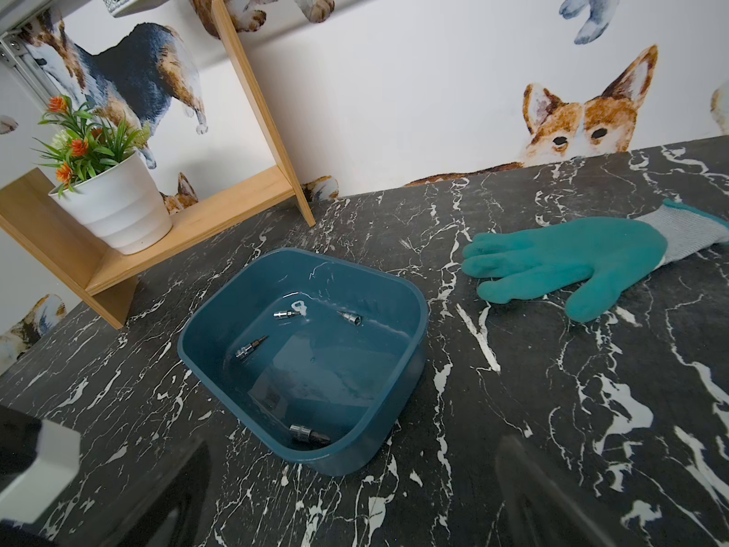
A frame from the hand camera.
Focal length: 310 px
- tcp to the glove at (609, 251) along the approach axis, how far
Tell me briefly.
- Around 208 mm forward.
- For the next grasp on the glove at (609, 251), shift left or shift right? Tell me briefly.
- Going by the photo, right.
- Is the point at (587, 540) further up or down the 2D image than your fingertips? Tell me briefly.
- In the 2D image, the point at (587, 540) appears further down.
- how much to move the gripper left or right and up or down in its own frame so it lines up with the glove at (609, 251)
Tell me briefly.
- The gripper should go 239 mm right and 22 mm down.
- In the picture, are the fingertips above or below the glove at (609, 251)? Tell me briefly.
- In the picture, the fingertips are below the glove at (609, 251).
